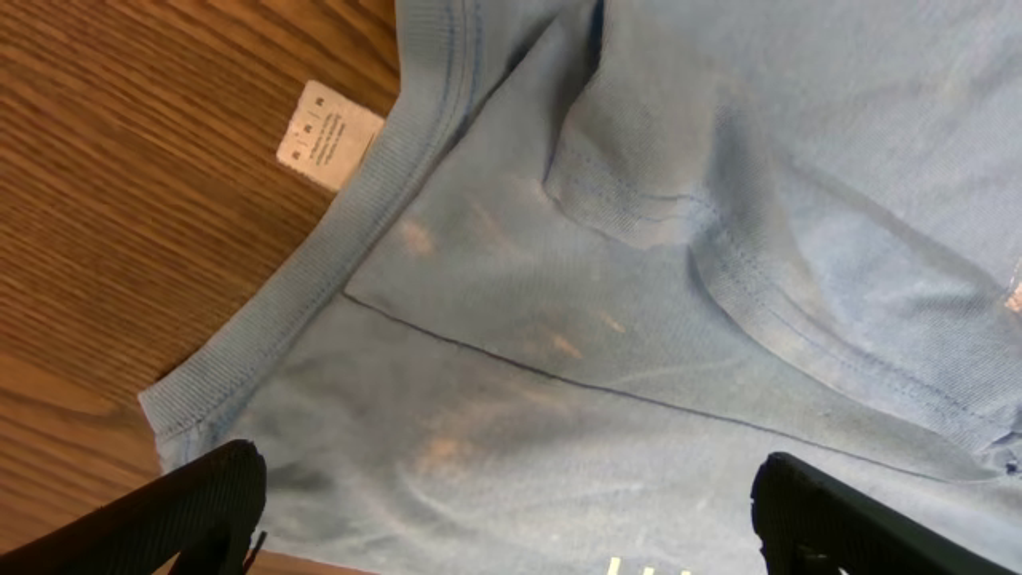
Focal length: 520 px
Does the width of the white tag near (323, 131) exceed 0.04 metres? Nope.
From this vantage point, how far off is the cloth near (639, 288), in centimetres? 17.0 centimetres.
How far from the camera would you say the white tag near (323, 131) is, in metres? 0.154 metres.
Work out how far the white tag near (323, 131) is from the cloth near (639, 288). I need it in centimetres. 10.9 centimetres.
